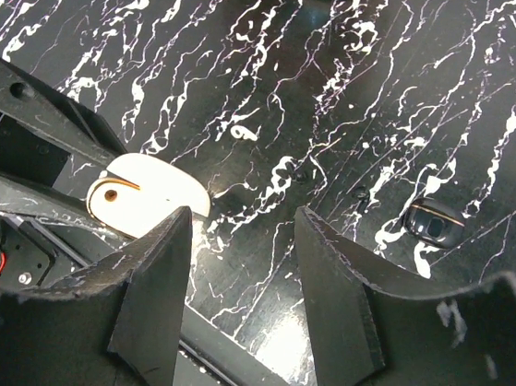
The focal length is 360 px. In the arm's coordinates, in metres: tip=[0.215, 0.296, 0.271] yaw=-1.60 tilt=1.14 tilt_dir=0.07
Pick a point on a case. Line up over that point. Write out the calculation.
Case: at (144, 193)
Spot straight below the gripper: (293, 246)
Gap right in the picture ~ -0.049 m
Gap up in the picture ~ 0.014 m
Picture right, in the arm's axes = (cos(yaw), sin(yaw)) = (cos(-1.60), sin(-1.60)) = (-0.029, -1.000)
Picture up, in the arm's axes = (-sin(yaw), cos(yaw)) = (1.000, -0.029)
Move = gap right * picture right + gap up * picture up = -0.049 * (-0.029, -1.000) + 0.014 * (1.000, -0.029) = (0.015, 0.049) m
Goal = tip + move = (0.215, 0.296) + (0.015, 0.049) = (0.230, 0.345) m
Length of the move = sqrt(0.015**2 + 0.049**2) = 0.051 m
Lined up before moving (within 0.02 m)? 0.051 >= 0.02, so no
